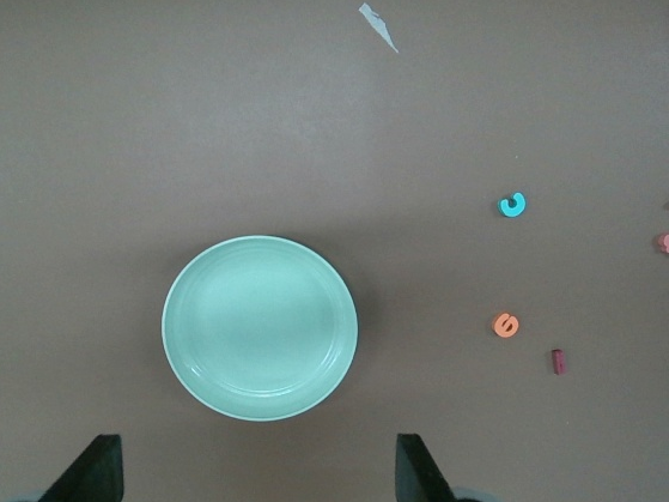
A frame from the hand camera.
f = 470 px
Which way must you shift to be aligned with the green plate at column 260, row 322: left or right?
Answer:
left
How much further along its pointing direction must the tool tip go to reach the level of the green plate (centimeters)? Leave out the unit.
Answer:
32.4
